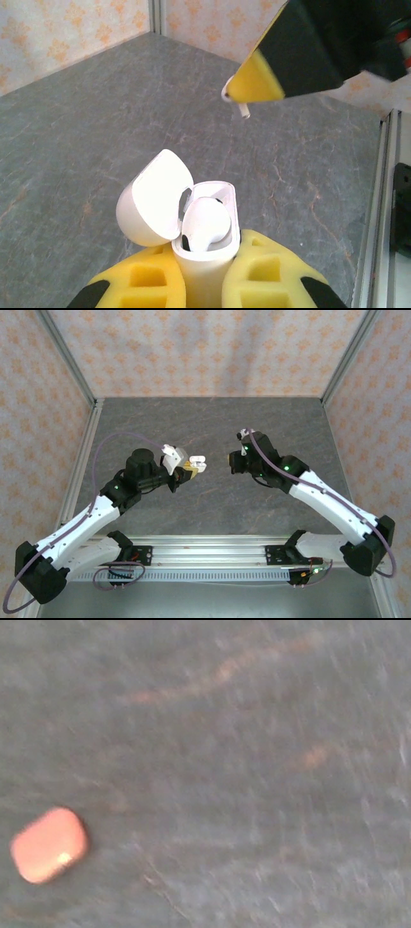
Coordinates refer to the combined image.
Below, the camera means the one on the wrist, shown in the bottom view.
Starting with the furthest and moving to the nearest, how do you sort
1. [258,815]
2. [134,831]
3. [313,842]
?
[134,831] → [258,815] → [313,842]

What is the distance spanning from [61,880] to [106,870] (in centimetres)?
4.0

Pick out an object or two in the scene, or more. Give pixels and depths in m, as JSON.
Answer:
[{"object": "pink case", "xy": [50, 846], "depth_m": 0.389}]

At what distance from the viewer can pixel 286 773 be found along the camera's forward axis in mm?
361

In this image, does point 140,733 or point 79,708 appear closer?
point 140,733

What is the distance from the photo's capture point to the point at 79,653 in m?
0.494

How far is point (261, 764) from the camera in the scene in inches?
14.63

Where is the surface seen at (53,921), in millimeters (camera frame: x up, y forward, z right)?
(-114, 381, -117)

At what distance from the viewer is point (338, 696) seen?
0.372 meters

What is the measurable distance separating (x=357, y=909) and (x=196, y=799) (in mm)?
144

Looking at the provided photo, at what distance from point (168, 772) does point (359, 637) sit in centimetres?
18.0

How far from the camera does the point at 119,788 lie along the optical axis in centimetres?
41.1

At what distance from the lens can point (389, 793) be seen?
0.326 metres

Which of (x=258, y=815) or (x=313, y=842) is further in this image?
(x=258, y=815)

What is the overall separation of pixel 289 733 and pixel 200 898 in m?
0.138

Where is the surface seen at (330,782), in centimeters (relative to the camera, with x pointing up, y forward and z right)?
(-0.6, 34.6, 8.7)

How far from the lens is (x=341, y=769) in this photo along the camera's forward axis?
0.347 meters

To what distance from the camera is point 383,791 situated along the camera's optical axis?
1.079 feet
